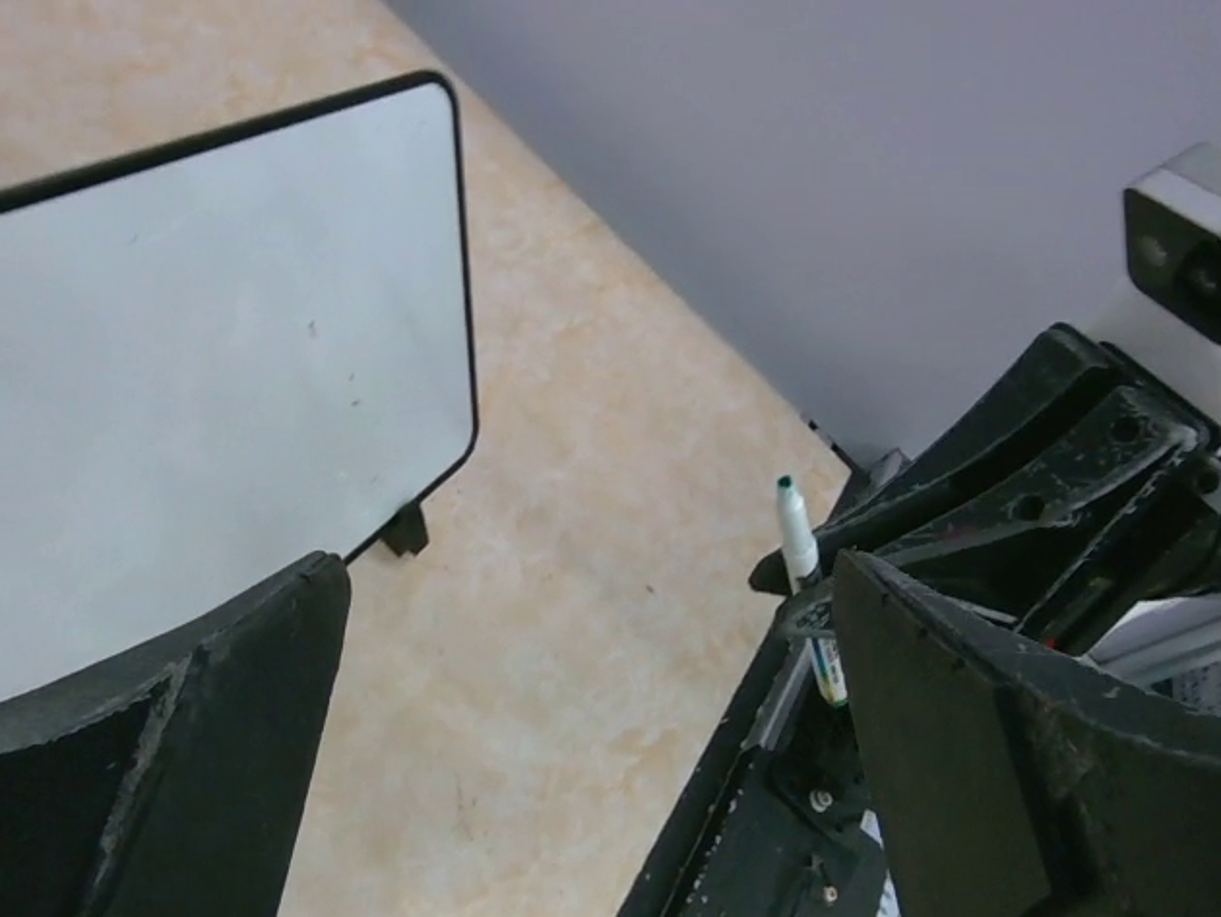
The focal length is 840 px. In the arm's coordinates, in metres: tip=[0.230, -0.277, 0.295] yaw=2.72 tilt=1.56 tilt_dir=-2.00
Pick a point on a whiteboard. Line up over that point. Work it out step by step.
Whiteboard: at (113, 377)
Going straight down, the gripper lands at: (258, 894)
Error right in the image ≈ -0.106 m
Error up in the image ≈ 0.114 m
Image right, in the arm's axes = (cos(yaw), sin(yaw)) = (cos(2.72), sin(2.72)) = (-0.912, 0.409)
Image up, in the arm's axes = (-sin(yaw), cos(yaw)) = (-0.409, -0.912)
Move = error right × image right + error up × image up = -0.106 × (-0.912, 0.409) + 0.114 × (-0.409, -0.912) = (0.050, -0.147) m
Goal = tip + move = (0.230, -0.277) + (0.050, -0.147) = (0.280, -0.424) m
Distance to move = √(0.050² + (-0.147)²) = 0.155 m
Lined up to begin with (within 0.02 m)? 0.155 ≥ 0.02, so no
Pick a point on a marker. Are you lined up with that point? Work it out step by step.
Marker: at (799, 547)
Going straight down, the gripper lands at: (258, 894)
Error right in the image ≈ 0.090 m
Error up in the image ≈ 0.056 m
Image right, in the arm's axes = (cos(yaw), sin(yaw)) = (cos(2.72), sin(2.72)) = (-0.912, 0.409)
Image up, in the arm's axes = (-sin(yaw), cos(yaw)) = (-0.409, -0.912)
Move = error right × image right + error up × image up = 0.090 × (-0.912, 0.409) + 0.056 × (-0.409, -0.912) = (-0.105, -0.014) m
Goal = tip + move = (0.230, -0.277) + (-0.105, -0.014) = (0.125, -0.291) m
Distance to move = √((-0.105)² + (-0.014)²) = 0.106 m
Lined up (within 0.02 m)? 0.106 ≥ 0.02, so no
